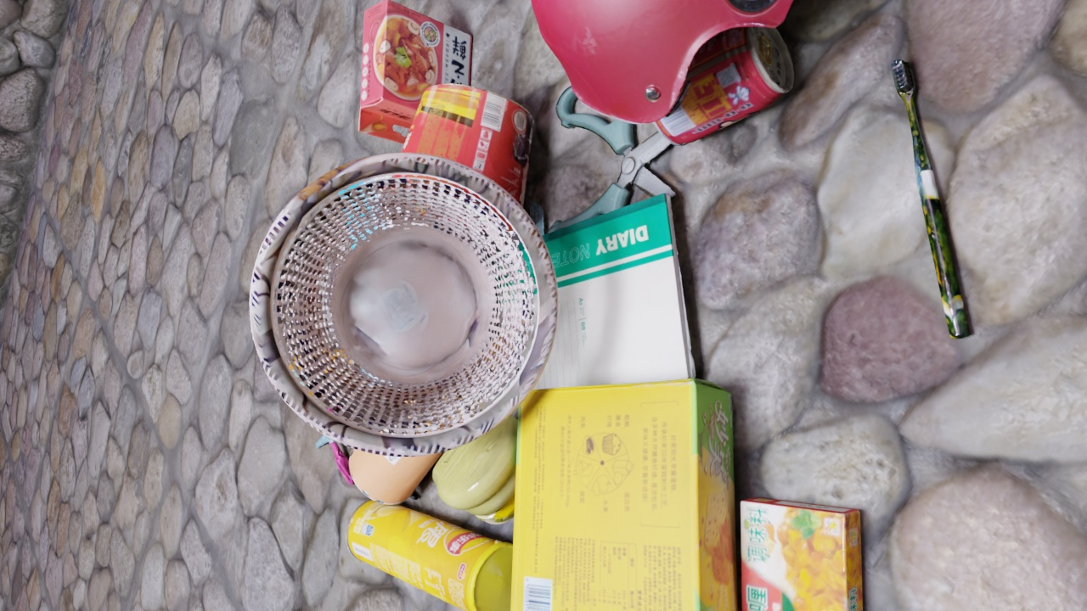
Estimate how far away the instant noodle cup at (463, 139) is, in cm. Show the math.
Edges: (415, 111), (529, 163)
Actual span parallel to the image plane ≈ 11.8 cm
Span in the image = √((529 − 415)² + (163 − 111)²) = 125 px
Focal length ≈ 780 px
Distance from the camera = focal length × actual span ÷ span in the image = 780 × 11.8 ÷ 125 = 73.6 cm
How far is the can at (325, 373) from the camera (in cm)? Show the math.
Edges: (293, 374), (363, 368)
Actual span parallel to the image plane ≈ 8.4 cm
Span in the image = √((363 − 293)² + (374 − 368)²) = 70 px
Distance from the camera = focal length × actual span ÷ span in the image = 780 × 8.4 ÷ 70 = 93.6 cm
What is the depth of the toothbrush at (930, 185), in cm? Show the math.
Edges: (900, 59), (962, 338)
Actual span parallel to the image plane ≈ 18.0 cm
Span in the image = √((962 − 900)² + (338 − 59)²) = 286 px
Distance from the camera = focal length × actual span ÷ span in the image = 780 × 18.0 ÷ 286 = 49.1 cm
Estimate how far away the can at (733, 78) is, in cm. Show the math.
Edges: (656, 124), (792, 59)
Actual span parallel to the image plane ≈ 11.2 cm
Span in the image = √((792 − 656)² + (124 − 59)²) = 151 px
Distance from the camera = focal length × actual span ÷ span in the image = 780 × 11.2 ÷ 151 = 57.9 cm
